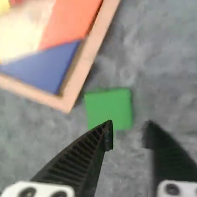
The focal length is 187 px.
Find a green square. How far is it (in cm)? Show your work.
Location: (109, 108)
Edges: (85, 110), (132, 108)
Apparent size = √((132 - 85)² + (110 - 108)²) = 47 px
True size ≈ 3.8 cm
Depth = focal length × true size / apparent size = 187 × 3.8 / 47 = 15.1 cm
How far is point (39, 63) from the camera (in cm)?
13.6
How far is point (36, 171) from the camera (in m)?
0.18
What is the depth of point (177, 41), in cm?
14.3
